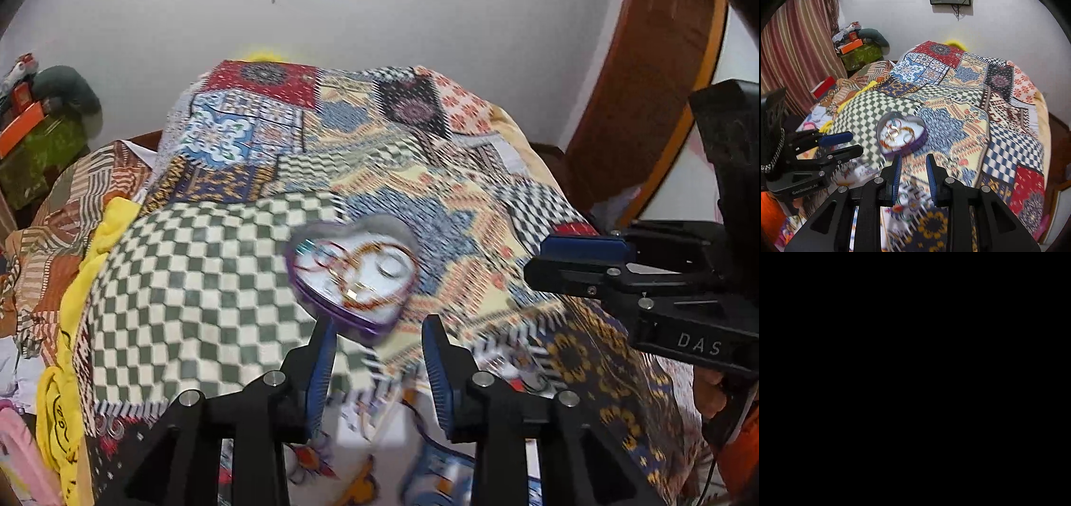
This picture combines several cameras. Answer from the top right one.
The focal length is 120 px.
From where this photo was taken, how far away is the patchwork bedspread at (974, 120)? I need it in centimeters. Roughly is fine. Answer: 24 cm
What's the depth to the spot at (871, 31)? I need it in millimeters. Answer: 1077 mm
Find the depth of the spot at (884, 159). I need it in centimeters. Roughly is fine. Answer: 23 cm
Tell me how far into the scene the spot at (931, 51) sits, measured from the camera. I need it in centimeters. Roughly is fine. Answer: 53 cm
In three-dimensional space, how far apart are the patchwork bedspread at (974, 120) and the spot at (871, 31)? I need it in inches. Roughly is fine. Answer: 63 in
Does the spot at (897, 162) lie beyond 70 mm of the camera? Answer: yes
